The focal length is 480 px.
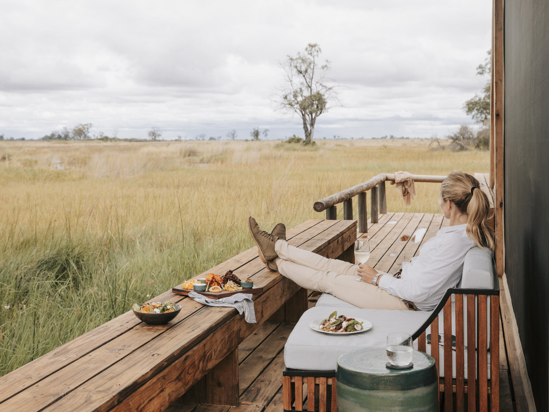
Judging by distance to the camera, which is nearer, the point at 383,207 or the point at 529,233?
the point at 529,233

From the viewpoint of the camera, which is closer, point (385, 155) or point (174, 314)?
point (174, 314)

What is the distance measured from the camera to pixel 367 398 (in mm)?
1344

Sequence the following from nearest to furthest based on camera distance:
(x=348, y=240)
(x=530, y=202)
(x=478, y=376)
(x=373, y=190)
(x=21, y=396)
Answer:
(x=21, y=396) → (x=478, y=376) → (x=530, y=202) → (x=348, y=240) → (x=373, y=190)

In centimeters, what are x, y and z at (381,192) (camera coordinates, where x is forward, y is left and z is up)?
(731, -163, 20)

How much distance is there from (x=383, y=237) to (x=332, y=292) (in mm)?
3125

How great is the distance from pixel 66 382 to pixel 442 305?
1242 millimetres

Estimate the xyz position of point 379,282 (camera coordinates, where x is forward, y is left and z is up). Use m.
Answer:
(2.33, -0.51, -0.37)

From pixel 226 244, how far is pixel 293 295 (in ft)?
5.26

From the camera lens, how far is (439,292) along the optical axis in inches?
85.5

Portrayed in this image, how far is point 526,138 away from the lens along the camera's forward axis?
2211 millimetres

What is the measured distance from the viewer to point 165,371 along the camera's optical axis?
146cm

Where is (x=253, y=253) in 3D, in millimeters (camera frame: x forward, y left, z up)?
(3100, 135, -308)

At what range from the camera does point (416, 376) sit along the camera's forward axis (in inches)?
52.8

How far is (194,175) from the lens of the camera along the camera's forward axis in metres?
9.37

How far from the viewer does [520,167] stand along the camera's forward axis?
2461 millimetres

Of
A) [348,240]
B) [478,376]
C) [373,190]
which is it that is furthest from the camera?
[373,190]

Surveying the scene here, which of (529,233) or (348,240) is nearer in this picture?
(529,233)

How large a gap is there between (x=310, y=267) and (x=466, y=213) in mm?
867

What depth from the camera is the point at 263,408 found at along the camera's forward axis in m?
2.04

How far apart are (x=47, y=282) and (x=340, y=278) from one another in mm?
2048

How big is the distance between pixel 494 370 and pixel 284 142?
17.0 meters

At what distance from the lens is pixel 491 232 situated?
215 centimetres
